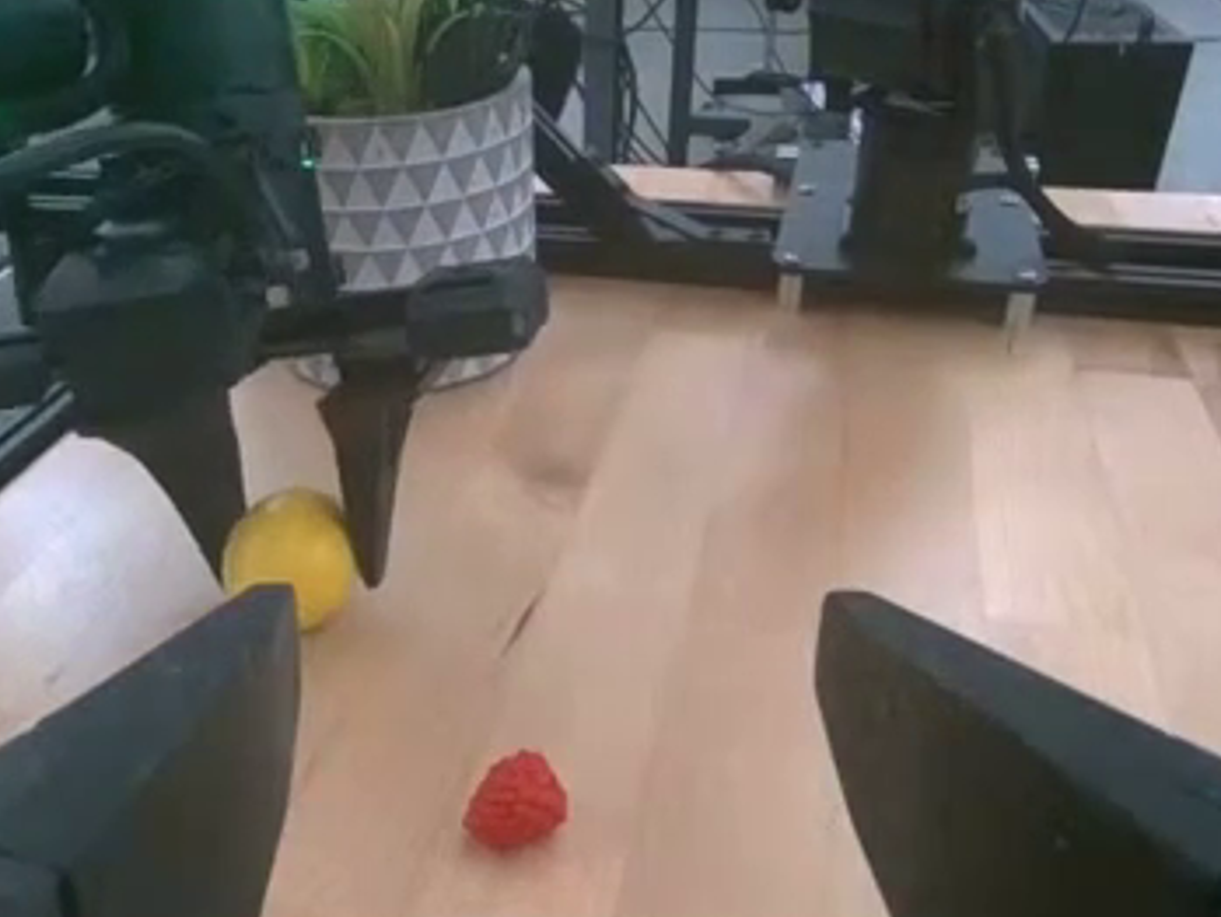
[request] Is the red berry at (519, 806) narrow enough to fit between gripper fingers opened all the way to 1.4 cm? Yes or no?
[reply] No.
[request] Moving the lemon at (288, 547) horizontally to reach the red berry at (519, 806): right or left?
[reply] right
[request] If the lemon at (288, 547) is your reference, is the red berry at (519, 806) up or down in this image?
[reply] down
